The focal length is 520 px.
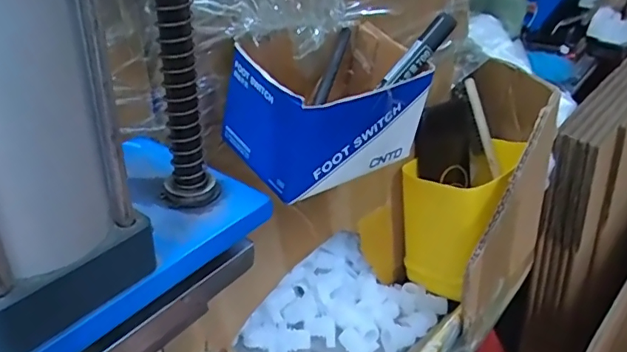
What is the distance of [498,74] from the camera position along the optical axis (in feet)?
1.888

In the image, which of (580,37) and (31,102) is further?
(580,37)

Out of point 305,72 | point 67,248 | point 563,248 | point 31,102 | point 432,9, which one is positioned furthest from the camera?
point 563,248

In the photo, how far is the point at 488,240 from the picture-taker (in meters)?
0.458

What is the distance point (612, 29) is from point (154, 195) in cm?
146.6

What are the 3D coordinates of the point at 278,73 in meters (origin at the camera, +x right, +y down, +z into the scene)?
(-0.025, -0.072, 0.367)

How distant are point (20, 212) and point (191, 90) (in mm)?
105

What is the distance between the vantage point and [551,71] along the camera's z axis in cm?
108.9

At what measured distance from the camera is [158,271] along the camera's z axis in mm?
252

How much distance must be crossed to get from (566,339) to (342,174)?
108.9 centimetres

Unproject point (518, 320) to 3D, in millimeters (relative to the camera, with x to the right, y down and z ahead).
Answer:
(472, 332, 1194)

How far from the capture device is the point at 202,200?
29.7 cm

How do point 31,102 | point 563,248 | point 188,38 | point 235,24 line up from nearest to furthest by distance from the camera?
point 31,102 → point 188,38 → point 235,24 → point 563,248

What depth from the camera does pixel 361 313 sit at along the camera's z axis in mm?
511

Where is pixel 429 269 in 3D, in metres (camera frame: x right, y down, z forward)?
(0.119, 0.096, 0.531)

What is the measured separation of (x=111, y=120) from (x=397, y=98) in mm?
187

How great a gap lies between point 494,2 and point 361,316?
76.4 centimetres

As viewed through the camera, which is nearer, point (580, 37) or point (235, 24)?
point (235, 24)

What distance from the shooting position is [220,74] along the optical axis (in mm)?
363

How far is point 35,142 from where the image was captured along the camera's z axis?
7.42 inches

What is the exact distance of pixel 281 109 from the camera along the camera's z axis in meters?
0.301

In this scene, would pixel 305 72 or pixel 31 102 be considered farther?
pixel 305 72

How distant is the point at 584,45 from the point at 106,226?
1301mm
